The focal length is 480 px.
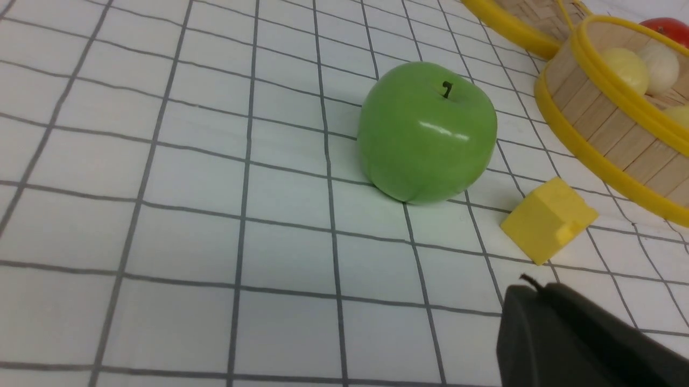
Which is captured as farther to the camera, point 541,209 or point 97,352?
point 541,209

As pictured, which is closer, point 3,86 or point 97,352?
point 97,352

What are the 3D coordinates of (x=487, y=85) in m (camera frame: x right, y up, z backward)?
(0.123, 0.100, -0.429)

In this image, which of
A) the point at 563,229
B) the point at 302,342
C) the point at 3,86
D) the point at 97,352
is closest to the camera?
the point at 97,352

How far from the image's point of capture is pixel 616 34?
480mm

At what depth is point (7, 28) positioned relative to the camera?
264 mm

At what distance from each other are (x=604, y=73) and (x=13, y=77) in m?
0.391

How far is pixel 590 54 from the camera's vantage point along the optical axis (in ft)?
1.280

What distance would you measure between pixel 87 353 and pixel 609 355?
165mm

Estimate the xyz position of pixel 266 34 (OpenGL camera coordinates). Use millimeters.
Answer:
(-58, 120, -353)

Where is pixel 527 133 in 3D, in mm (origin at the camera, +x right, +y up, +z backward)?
(147, 54, -398)

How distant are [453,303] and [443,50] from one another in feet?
0.894

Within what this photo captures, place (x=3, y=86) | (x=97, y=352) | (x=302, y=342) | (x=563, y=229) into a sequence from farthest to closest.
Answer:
1. (x=563, y=229)
2. (x=3, y=86)
3. (x=302, y=342)
4. (x=97, y=352)

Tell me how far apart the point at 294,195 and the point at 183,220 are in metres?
0.060

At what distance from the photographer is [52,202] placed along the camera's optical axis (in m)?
0.207

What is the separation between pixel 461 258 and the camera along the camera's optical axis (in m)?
0.273

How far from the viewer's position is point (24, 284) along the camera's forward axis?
0.595ft

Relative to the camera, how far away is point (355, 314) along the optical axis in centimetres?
22.3

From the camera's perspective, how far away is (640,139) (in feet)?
1.198

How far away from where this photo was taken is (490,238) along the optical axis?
295mm

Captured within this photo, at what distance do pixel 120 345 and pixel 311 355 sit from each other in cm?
7.3

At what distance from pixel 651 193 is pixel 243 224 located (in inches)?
12.61

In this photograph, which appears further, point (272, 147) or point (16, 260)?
point (272, 147)
